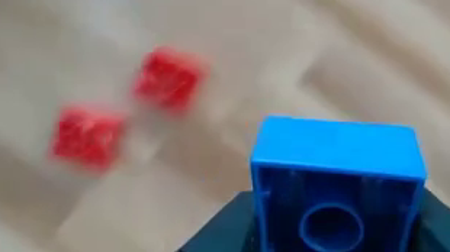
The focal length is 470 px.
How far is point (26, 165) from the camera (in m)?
0.28
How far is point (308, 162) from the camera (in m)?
0.08
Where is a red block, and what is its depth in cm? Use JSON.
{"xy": [173, 71], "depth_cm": 28.1}
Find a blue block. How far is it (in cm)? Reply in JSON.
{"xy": [337, 170], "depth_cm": 8.2}
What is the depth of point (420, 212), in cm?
9.0
